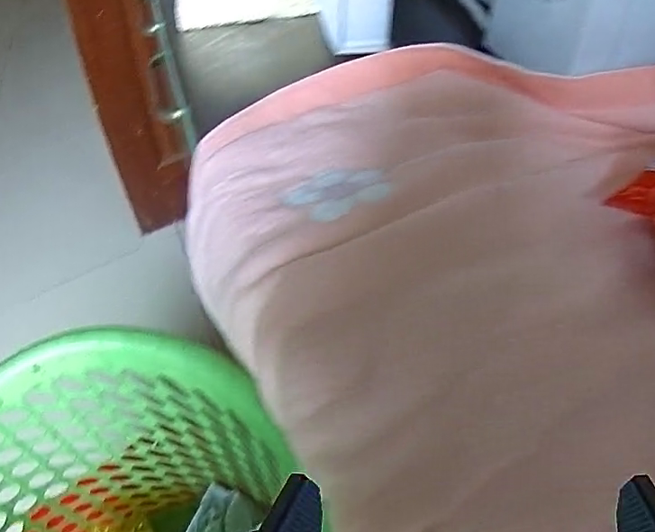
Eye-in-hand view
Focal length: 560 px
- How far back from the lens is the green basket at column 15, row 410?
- 0.266 meters
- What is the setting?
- It is an indoor room with a pale tiled floor.
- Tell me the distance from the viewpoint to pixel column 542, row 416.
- 0.162 meters
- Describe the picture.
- A gripper's tips show at the bottom edge, in front of a pink padded surface with a pale blue flower, beside a green perforated basket and a reddish-brown wooden piece on a tiled floor.
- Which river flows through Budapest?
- The Danube
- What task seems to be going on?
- The gripper may be about to pick something up or drop it in a container, but the photo doesn't make the task clear.
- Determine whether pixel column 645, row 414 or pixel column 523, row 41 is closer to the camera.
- Pixel column 645, row 414
